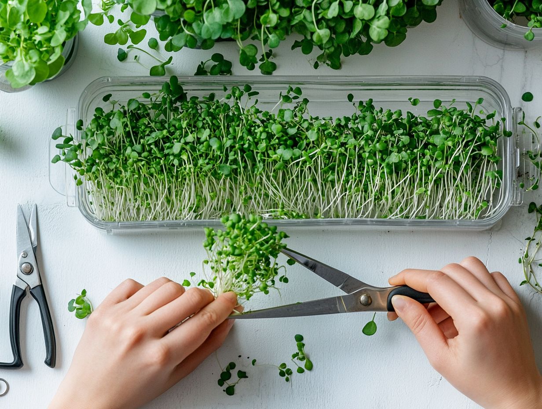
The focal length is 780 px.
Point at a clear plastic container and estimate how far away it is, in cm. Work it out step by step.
Pixel: (320, 105)
Opposite edges: (53, 144), (531, 147)
Apparent span = sqrt((531 - 53)^2 + (147 - 144)^2) = 478 px
Actual span ≈ 43.2 cm
Depth = focal length * actual span / apparent span = 780 * 43.2 / 478 = 70.5 cm
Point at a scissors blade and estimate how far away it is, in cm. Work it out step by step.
Pixel: (304, 308)
Opposite edges: (228, 317), (359, 303)
Apparent span = sqrt((359 - 228)^2 + (317 - 303)^2) = 132 px
Actual span ≈ 11.2 cm
Depth = focal length * actual span / apparent span = 780 * 11.2 / 132 = 66.2 cm
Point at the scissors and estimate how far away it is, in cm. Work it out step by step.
Pixel: (337, 303)
Opposite edges: (229, 315), (428, 294)
Apparent span = sqrt((428 - 229)^2 + (315 - 294)^2) = 200 px
Actual span ≈ 17.0 cm
Depth = focal length * actual span / apparent span = 780 * 17.0 / 200 = 66.3 cm
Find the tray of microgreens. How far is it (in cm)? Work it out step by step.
Pixel: (292, 151)
Opposite edges: (55, 151), (513, 151)
Apparent span = 513 - 55 = 458 px
Actual span ≈ 40.4 cm
Depth = focal length * actual span / apparent span = 780 * 40.4 / 458 = 68.8 cm
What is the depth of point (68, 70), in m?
0.72
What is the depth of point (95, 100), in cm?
71.3
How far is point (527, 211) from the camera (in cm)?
71.5
